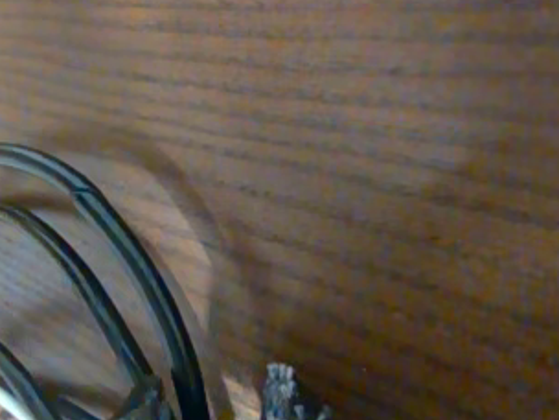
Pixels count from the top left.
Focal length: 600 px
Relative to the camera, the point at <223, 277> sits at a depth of 10.1 cm.
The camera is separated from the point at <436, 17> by 7.3 cm.
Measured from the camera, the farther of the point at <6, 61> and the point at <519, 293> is the point at <6, 61>.
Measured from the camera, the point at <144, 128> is 10.5 cm away.
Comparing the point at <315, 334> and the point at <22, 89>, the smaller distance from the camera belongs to the point at <315, 334>.
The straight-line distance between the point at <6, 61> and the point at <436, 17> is 9.7 cm.
